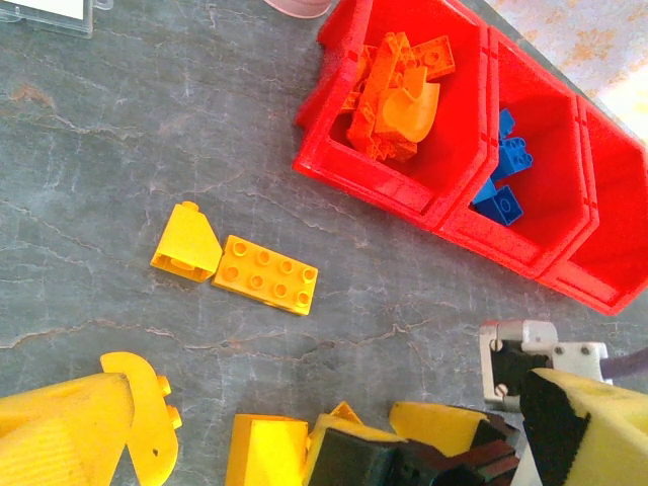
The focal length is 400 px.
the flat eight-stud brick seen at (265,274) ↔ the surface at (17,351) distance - 12.9 cm.
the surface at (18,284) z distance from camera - 19.4 cm.
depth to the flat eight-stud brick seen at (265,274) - 24.7 cm.
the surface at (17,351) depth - 18.7 cm.
